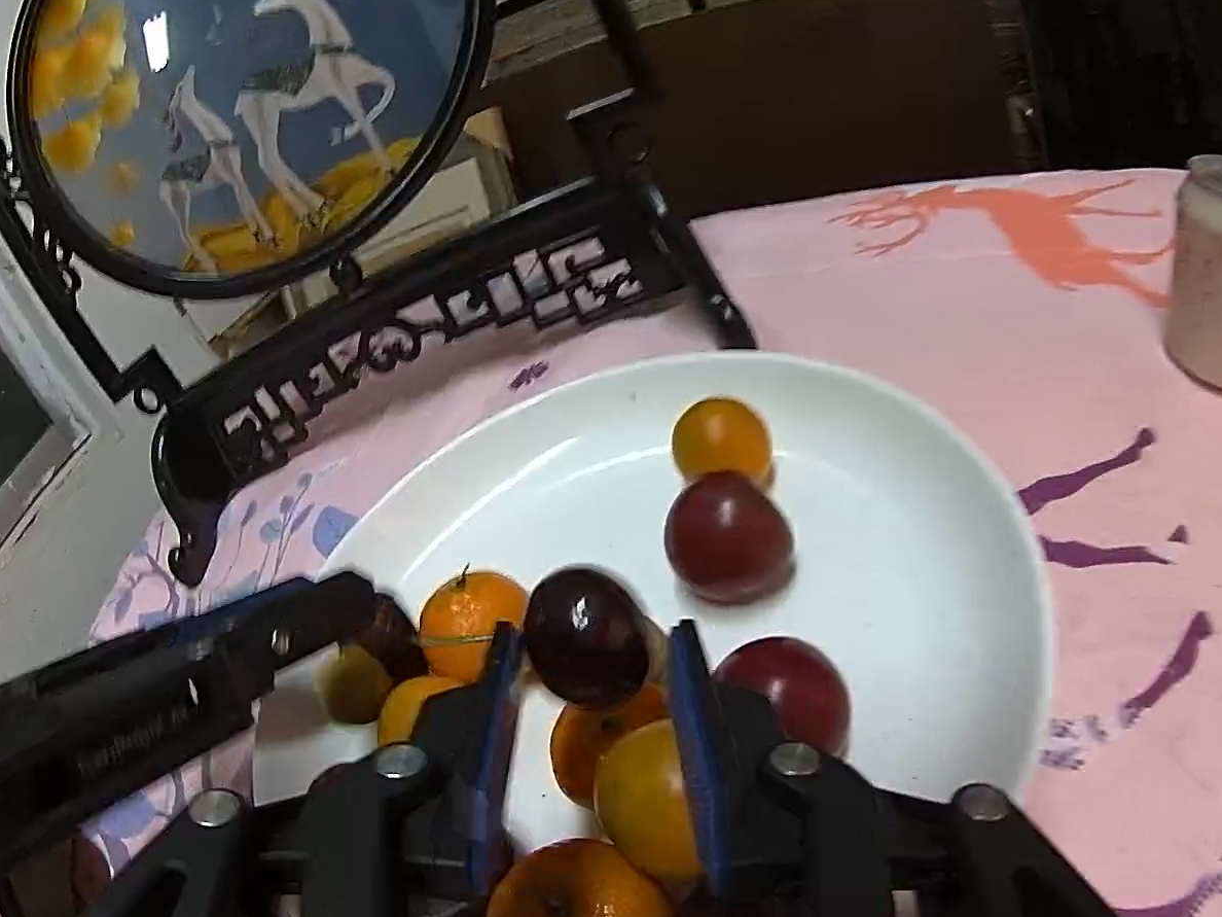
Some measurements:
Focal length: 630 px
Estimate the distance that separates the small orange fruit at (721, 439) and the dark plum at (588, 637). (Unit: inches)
4.3 in

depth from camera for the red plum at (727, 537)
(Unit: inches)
7.1 in

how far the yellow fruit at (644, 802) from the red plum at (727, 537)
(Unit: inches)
3.4 in

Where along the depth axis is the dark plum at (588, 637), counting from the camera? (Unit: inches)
4.9 in

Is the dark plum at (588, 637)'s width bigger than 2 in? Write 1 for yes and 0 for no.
0

